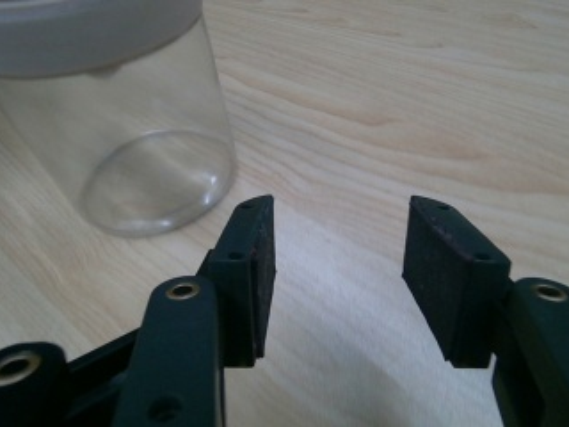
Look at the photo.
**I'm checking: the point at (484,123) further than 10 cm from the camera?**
Yep

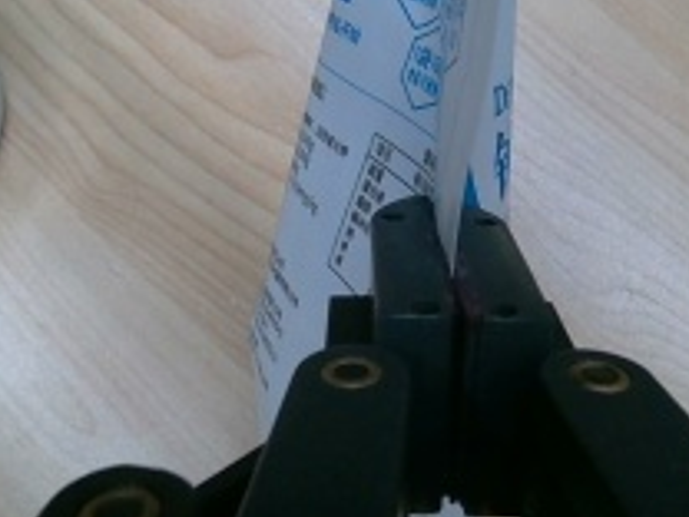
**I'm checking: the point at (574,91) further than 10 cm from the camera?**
Yep

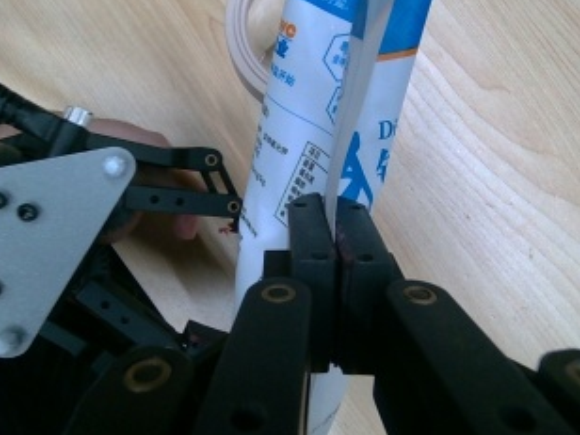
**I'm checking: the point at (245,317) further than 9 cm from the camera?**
Nope

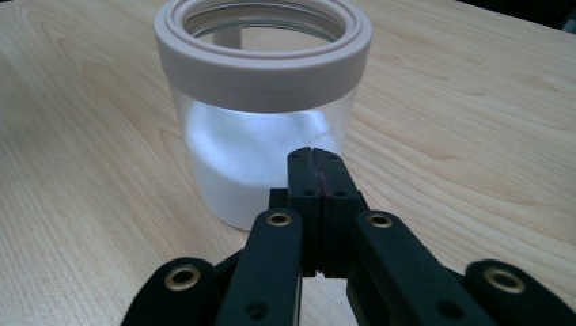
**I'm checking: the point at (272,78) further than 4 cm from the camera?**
Yep

